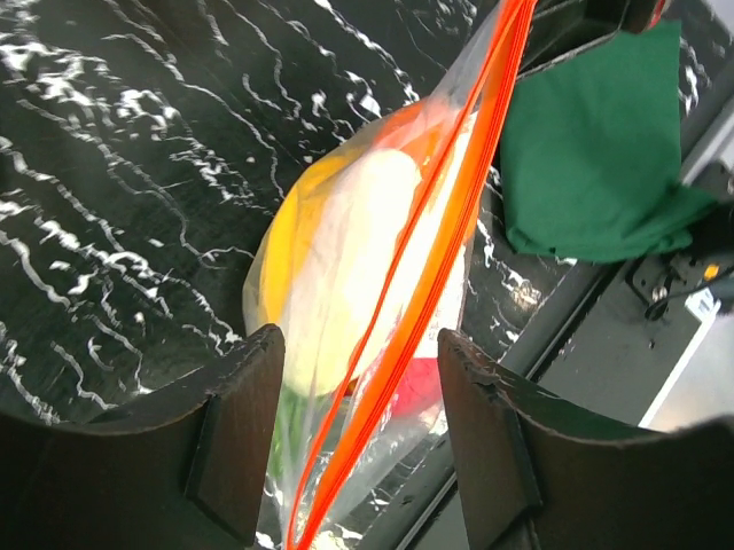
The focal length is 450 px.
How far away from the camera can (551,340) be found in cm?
44.4

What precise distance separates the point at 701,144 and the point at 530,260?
28.0cm

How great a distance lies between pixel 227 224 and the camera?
0.37 meters

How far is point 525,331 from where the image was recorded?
0.44 m

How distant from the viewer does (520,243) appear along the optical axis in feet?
1.41

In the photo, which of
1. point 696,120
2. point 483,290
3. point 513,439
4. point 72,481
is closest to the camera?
point 72,481

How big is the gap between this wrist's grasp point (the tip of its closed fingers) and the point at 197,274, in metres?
0.25

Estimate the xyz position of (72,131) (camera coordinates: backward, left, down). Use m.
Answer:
(-0.342, 0.229, -0.115)

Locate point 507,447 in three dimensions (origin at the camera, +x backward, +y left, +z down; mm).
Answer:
(-76, -24, 29)

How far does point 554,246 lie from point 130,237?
0.37m

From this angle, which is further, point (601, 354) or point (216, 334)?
point (601, 354)

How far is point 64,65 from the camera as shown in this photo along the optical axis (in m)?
0.34

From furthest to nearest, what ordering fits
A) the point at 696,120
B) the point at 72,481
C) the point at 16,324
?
the point at 696,120 > the point at 16,324 > the point at 72,481

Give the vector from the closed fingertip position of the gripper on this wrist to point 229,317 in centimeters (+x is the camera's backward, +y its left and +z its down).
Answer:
(-21.2, 11.0, 1.2)

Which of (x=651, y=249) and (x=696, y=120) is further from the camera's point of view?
(x=696, y=120)

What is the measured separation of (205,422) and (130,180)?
332 millimetres

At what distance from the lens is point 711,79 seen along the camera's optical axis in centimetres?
53.3

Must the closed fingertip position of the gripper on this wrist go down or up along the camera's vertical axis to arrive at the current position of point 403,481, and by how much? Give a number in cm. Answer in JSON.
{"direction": "down", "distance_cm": 15.8}

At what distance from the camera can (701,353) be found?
48.8cm

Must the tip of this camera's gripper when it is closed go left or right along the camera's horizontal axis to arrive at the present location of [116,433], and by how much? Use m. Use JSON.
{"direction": "left", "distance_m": 0.030}

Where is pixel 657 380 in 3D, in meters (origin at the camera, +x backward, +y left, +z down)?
(-0.466, -0.305, 0.107)

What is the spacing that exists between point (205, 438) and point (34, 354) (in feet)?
1.08

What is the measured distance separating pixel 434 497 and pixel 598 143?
378 millimetres

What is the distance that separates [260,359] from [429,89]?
1.255 ft

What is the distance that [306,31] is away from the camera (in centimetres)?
39.9

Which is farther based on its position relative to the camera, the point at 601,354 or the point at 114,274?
the point at 601,354

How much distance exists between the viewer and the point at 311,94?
0.40 metres
